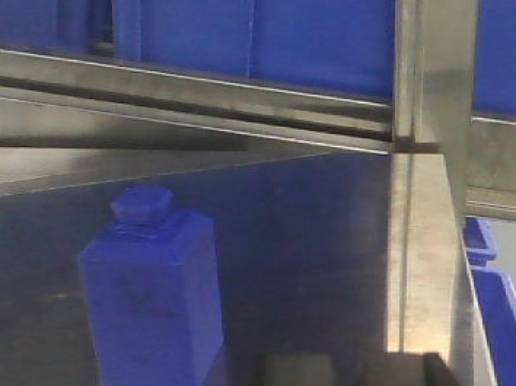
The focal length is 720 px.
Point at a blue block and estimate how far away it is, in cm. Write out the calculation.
Position in the image: (149, 271)
Edge pixels: (86, 298), (217, 286)
Span in pixels = sqrt((217 - 86)^2 + (298 - 286)^2) = 132 px
Actual span: about 5.5 cm
Depth = focal length * actual span / span in pixels = 720 * 5.5 / 132 = 30.0 cm
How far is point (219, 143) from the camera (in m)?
0.613
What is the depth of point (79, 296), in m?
0.397
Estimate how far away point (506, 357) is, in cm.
104.7
